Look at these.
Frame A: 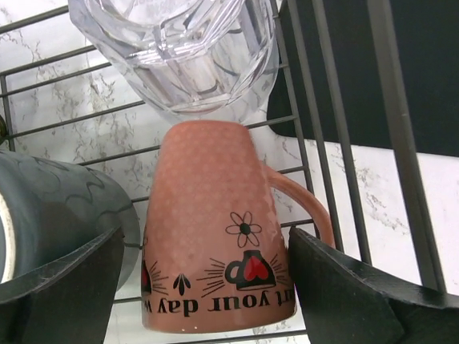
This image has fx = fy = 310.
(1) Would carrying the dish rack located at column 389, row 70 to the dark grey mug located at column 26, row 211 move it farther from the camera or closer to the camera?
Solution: closer
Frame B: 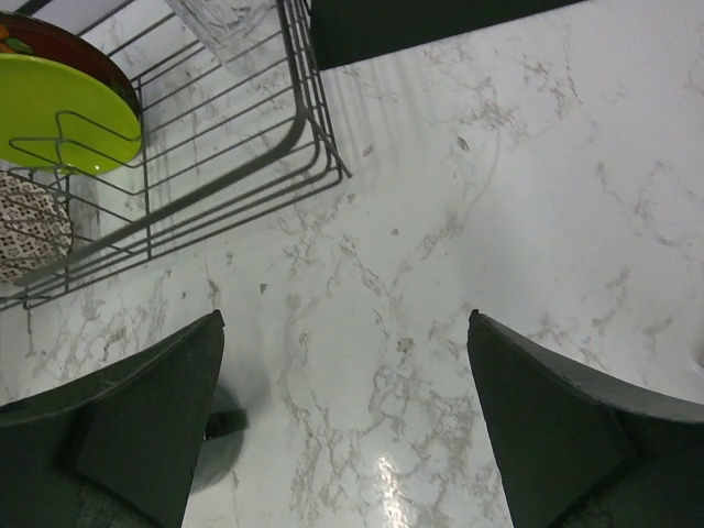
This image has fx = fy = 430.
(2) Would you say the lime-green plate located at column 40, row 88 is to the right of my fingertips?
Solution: Nope.
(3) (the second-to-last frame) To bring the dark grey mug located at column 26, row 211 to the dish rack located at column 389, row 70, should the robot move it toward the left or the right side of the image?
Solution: right
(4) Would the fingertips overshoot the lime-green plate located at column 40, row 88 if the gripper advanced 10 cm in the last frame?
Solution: Nope.
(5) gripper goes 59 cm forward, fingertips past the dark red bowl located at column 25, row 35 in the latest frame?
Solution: Yep.
